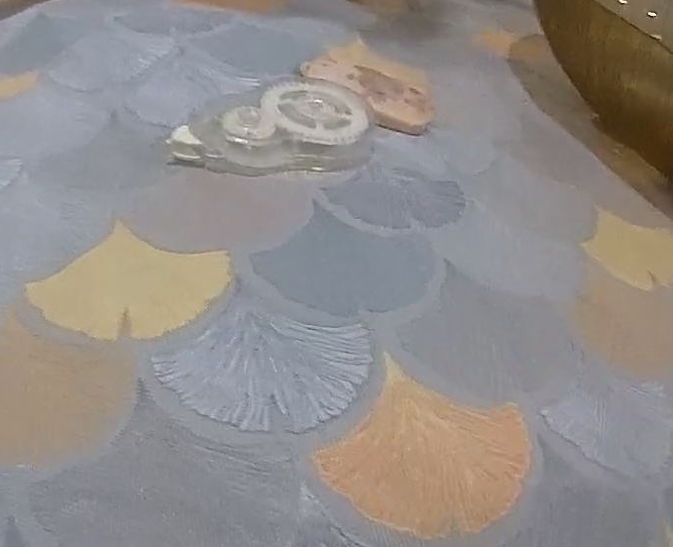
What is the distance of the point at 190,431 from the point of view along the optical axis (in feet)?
0.411

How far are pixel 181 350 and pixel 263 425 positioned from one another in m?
0.028

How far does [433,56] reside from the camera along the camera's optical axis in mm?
313

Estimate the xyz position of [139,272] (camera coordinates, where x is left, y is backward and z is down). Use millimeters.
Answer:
(52, -157, -1)

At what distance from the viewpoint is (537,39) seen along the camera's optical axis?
0.379 metres

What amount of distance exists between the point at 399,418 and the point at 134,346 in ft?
0.215

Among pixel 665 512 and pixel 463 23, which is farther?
pixel 463 23

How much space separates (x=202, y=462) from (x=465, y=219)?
12.5cm

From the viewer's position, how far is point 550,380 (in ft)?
0.521

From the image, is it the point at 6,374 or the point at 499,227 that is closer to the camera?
the point at 6,374

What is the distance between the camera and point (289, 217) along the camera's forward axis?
186mm

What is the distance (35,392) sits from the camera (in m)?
0.123

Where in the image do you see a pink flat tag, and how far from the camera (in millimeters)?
[379,86], 251 millimeters

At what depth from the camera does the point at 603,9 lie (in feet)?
0.733

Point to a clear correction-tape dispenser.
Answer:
(280, 131)

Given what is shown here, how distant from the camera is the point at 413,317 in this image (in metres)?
0.165

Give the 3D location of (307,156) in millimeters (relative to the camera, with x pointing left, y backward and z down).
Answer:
(9, -212, -41)

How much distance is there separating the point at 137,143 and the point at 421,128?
0.366 ft

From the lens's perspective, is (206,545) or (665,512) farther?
(665,512)
